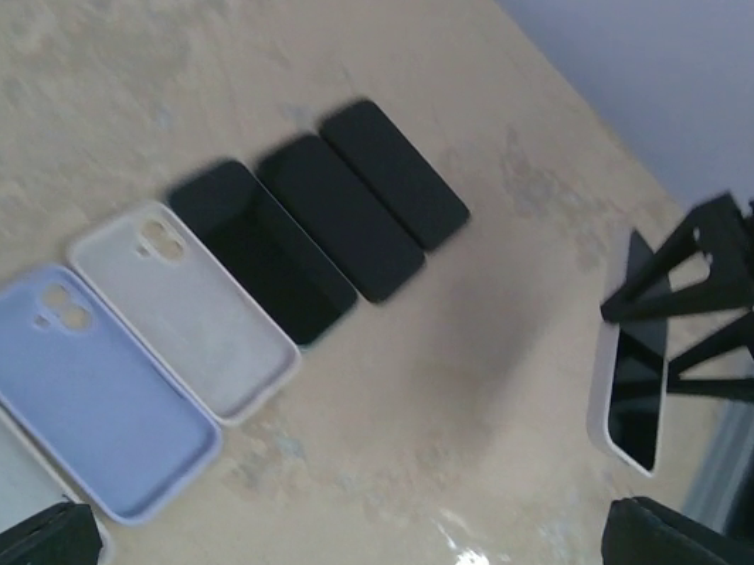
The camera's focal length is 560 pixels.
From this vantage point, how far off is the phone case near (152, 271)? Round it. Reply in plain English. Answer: The phone case near (152, 271) lies at roughly 36 cm from the camera.
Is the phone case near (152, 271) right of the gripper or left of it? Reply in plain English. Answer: To bring the tool in line with the phone case near (152, 271), nudge it left.
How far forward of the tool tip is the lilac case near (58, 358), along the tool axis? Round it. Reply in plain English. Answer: The approach depth from the fingertips to the lilac case near (58, 358) is about 21 cm.
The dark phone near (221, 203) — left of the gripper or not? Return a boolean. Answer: true
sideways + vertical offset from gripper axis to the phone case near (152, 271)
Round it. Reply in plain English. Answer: To line the gripper up with the phone case near (152, 271) in its own frame, it should move 13 cm left and 4 cm down.
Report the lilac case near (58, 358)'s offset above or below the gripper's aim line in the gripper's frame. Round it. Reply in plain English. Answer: The gripper's vertical error to the lilac case near (58, 358), expressed in its own frame, is 8 cm down.
